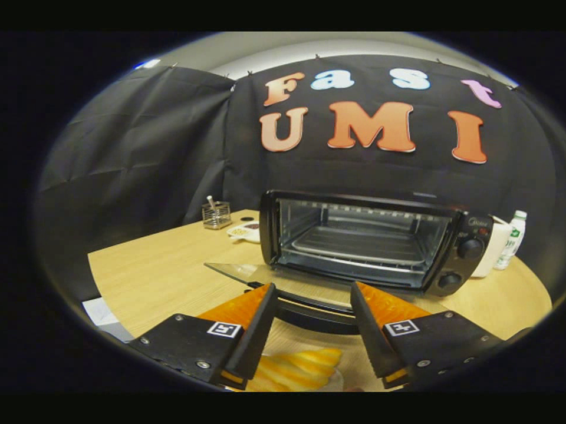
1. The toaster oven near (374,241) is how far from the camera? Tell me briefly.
35.4 cm.
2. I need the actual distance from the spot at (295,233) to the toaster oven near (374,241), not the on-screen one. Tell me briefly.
16.5 cm or so.
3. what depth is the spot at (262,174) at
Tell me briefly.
Somewhere near 110.3 cm.
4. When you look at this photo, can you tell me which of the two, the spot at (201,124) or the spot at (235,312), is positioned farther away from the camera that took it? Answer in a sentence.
The spot at (201,124) is the more distant one.
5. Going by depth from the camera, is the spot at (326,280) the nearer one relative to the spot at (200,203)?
Yes.
